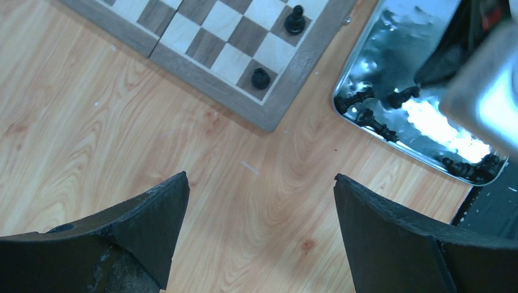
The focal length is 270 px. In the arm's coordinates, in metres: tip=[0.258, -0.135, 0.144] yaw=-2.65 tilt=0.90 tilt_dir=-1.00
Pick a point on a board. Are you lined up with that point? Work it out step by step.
Board: at (211, 39)
Spot straight below the gripper: (273, 166)
Offset right in the picture: about -0.060 m
Offset up in the picture: about 0.125 m
Picture right, in the arm's axes = (cos(yaw), sin(yaw)) = (cos(-2.65), sin(-2.65)) = (-0.882, -0.472)
Picture up, in the arm's axes = (-sin(yaw), cos(yaw)) = (0.472, -0.882)
Move = offset right * picture right + offset up * picture up = -0.060 * (-0.882, -0.472) + 0.125 * (0.472, -0.882) = (0.112, -0.082) m
New position = tip + move = (0.258, -0.135) + (0.112, -0.082) = (0.370, -0.217) m
Length of the move = sqrt(0.112^2 + (-0.082)^2) = 0.139 m
Lined up (within 0.02 m)? 0.139 >= 0.02, so no
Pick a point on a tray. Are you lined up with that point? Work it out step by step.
Tray: at (407, 24)
Spot straight below the gripper: (273, 166)
Offset right in the picture: about 0.137 m
Offset up in the picture: about 0.149 m
Picture right, in the arm's axes = (cos(yaw), sin(yaw)) = (cos(-2.65), sin(-2.65)) = (-0.882, -0.472)
Picture up, in the arm's axes = (-sin(yaw), cos(yaw)) = (0.472, -0.882)
Move = offset right * picture right + offset up * picture up = 0.137 * (-0.882, -0.472) + 0.149 * (0.472, -0.882) = (-0.051, -0.196) m
New position = tip + move = (0.258, -0.135) + (-0.051, -0.196) = (0.207, -0.331) m
Length of the move = sqrt((-0.051)^2 + (-0.196)^2) = 0.203 m
Lined up (within 0.02 m)? 0.203 >= 0.02, so no
